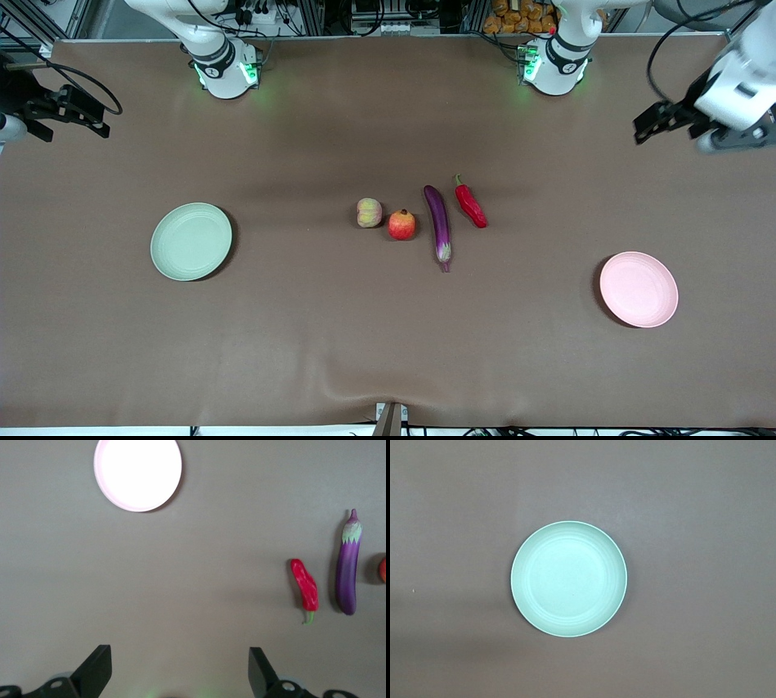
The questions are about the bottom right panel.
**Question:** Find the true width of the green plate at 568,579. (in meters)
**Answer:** 0.22 m

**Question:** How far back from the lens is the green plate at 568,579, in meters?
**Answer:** 0.62 m

